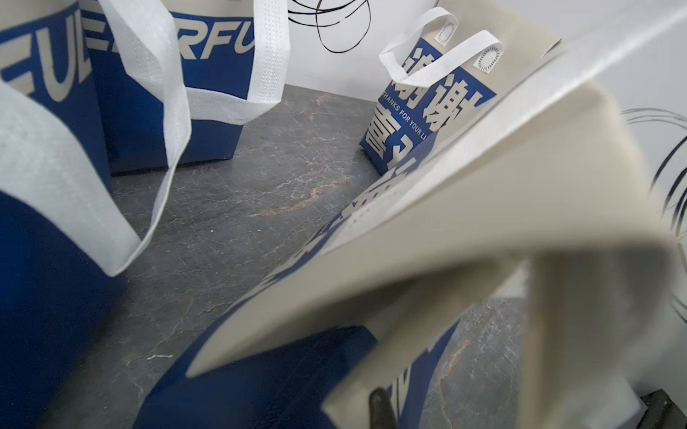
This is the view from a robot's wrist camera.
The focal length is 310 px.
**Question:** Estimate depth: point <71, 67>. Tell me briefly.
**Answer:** Approximately 6.0 in.

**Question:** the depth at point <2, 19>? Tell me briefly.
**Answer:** About 4.6 in.

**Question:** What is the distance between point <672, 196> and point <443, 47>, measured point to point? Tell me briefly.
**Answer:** Around 14.8 in, point to point.

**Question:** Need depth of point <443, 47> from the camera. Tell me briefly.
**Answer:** Estimated at 17.0 in.

